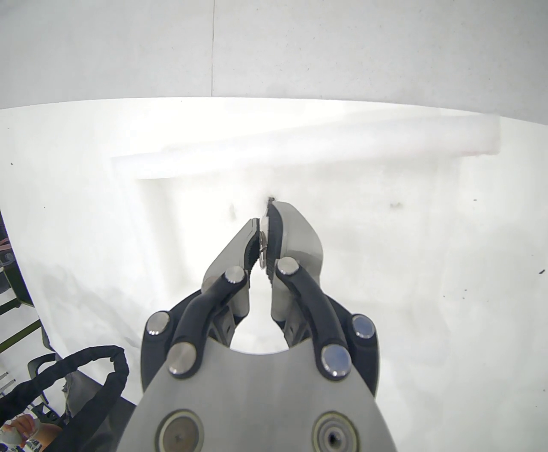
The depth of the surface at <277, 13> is 0.612 meters.
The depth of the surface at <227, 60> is 0.688 meters.
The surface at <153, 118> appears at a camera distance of 0.193 meters.
